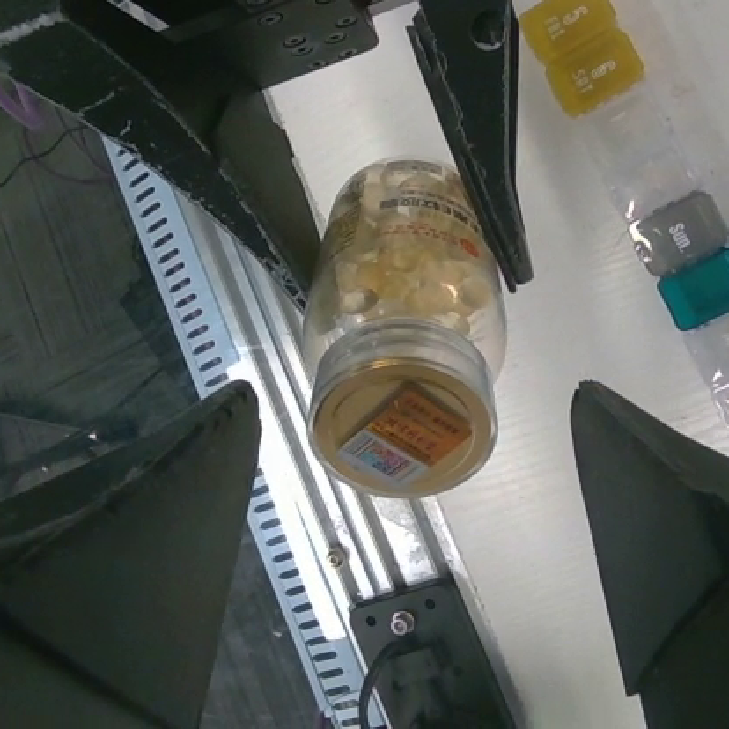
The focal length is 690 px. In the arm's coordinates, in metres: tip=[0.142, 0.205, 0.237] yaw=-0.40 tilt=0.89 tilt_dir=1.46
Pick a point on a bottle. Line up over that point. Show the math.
Bottle: pixel (404, 323)
Where the gripper would land: (416, 392)
Offset right in the image ≈ 0.000 m
Offset up in the image ≈ 0.015 m
Image right, in the arm's axes = (cos(yaw), sin(yaw)) = (cos(-0.40), sin(-0.40)) = (0.921, -0.389)
Image up, in the arm's axes = (-sin(yaw), cos(yaw)) = (0.389, 0.921)
Move = offset right * image right + offset up * image up = 0.000 * (0.921, -0.389) + 0.015 * (0.389, 0.921) = (0.006, 0.014) m
Target = tip + move = (0.142, 0.205) + (0.006, 0.014) = (0.148, 0.219) m
Distance to move = sqrt(0.006^2 + 0.014^2) = 0.015 m
Lined up already (within 0.02 m)? 0.015 < 0.02, so yes
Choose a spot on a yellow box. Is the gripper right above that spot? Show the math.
Yellow box: pixel (574, 14)
Where the gripper would land: (416, 392)
Offset right in the image ≈ 0.008 m
Offset up in the image ≈ 0.150 m
Image right, in the arm's axes = (cos(yaw), sin(yaw)) = (cos(-0.40), sin(-0.40)) = (0.921, -0.389)
Image up, in the arm's axes = (-sin(yaw), cos(yaw)) = (0.389, 0.921)
Move = offset right * image right + offset up * image up = 0.008 * (0.921, -0.389) + 0.150 * (0.389, 0.921) = (0.066, 0.135) m
Target = tip + move = (0.142, 0.205) + (0.066, 0.135) = (0.208, 0.340) m
Distance to move = sqrt(0.066^2 + 0.135^2) = 0.150 m
Lined up (within 0.02 m)? 0.150 >= 0.02, so no
